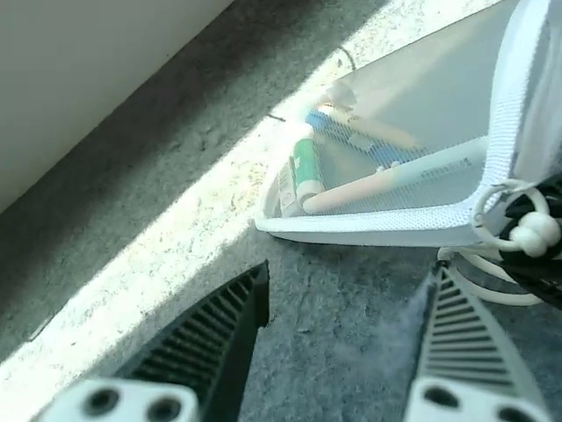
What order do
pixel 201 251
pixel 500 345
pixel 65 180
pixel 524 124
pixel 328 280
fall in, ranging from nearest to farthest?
pixel 500 345
pixel 524 124
pixel 328 280
pixel 201 251
pixel 65 180

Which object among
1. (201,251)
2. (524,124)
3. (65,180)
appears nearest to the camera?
(524,124)

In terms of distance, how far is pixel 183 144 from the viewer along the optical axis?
40.3 centimetres

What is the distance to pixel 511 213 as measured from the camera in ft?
0.48

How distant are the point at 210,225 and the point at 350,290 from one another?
13.7cm

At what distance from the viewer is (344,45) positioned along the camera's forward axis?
0.39 m

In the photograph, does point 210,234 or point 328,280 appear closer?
point 328,280

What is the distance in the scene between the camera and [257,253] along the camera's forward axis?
0.32 m

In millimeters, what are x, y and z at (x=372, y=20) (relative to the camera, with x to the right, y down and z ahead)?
(92, -186, 390)

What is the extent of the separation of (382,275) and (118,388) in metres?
0.23

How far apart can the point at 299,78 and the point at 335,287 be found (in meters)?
0.21

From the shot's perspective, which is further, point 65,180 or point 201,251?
point 65,180

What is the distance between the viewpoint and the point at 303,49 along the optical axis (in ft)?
1.33

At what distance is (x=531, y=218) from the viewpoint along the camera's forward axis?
0.14 metres

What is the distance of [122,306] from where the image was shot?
346 mm

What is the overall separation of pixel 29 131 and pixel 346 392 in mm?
401

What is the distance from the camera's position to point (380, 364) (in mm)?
260

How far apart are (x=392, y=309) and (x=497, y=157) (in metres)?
0.15

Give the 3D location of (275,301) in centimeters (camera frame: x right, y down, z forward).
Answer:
(-0.3, 7.0, 30.2)

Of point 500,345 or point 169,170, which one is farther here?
point 169,170

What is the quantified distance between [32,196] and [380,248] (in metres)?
0.39

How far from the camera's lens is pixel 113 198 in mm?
404

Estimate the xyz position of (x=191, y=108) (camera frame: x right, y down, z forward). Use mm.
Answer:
(-93, -108, 422)
